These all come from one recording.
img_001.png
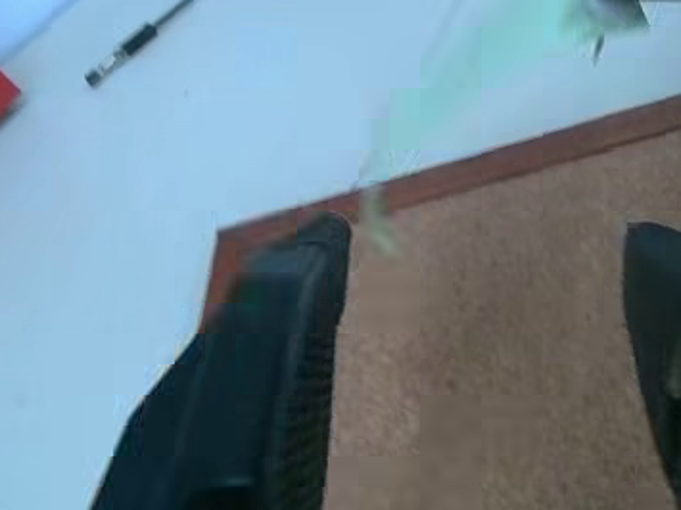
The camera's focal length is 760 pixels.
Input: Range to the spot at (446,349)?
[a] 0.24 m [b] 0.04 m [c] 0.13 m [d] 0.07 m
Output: a
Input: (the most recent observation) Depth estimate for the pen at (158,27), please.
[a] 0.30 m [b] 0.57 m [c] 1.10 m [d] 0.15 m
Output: b
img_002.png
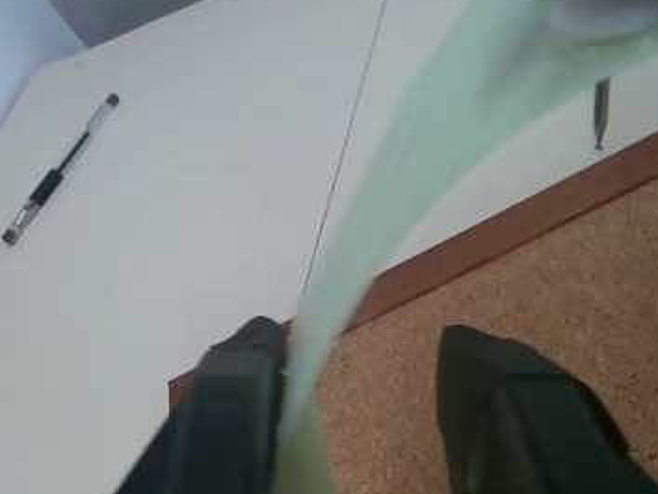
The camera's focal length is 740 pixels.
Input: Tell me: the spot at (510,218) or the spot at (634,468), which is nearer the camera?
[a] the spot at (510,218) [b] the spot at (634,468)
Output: b
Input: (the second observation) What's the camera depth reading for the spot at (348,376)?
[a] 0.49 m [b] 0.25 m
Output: b
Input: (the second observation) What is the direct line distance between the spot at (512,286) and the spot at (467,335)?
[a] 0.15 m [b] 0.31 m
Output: a
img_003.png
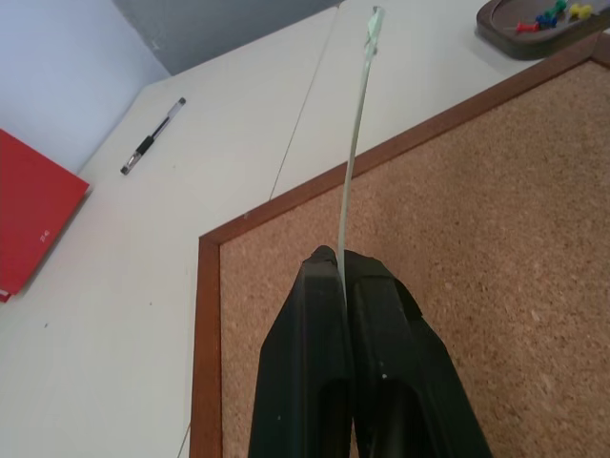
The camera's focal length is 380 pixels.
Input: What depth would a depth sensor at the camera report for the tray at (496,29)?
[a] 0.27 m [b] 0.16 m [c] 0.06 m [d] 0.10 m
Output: a
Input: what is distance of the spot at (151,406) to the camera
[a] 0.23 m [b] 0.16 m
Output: a
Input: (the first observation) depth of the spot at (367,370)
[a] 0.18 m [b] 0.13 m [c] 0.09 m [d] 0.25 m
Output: d
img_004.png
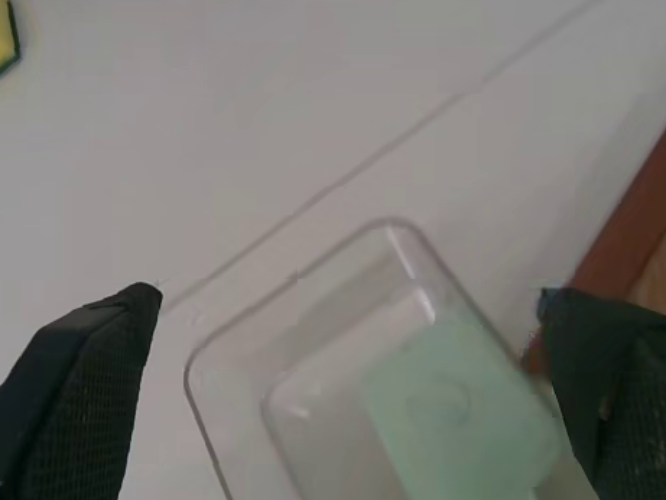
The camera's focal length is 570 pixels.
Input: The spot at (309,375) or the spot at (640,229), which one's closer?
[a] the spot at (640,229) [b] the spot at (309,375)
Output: a
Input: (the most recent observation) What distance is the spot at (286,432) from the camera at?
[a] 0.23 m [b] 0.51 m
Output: a
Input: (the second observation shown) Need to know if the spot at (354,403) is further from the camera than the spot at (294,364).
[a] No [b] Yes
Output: b
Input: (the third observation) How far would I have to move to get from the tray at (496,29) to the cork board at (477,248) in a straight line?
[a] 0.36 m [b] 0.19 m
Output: b
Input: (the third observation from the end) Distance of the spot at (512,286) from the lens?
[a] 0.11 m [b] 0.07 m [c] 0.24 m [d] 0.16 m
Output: c
